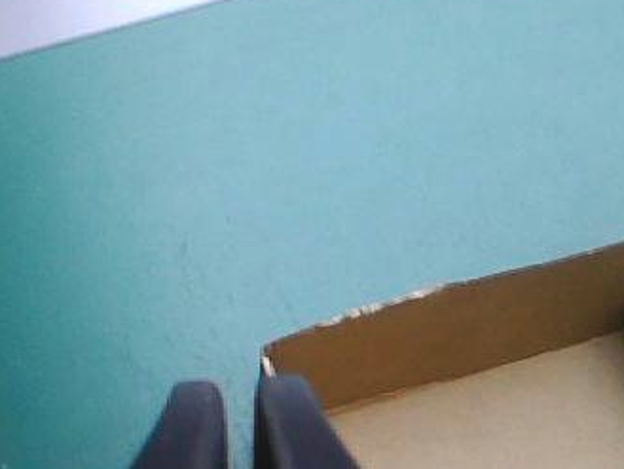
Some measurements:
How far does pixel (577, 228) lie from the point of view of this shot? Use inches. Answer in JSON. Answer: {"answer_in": 21.7}
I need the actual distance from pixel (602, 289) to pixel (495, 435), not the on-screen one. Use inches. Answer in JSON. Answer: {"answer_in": 3.6}
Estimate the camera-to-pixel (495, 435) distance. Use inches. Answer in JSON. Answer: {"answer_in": 19.1}
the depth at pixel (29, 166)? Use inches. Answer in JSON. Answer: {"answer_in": 22.2}
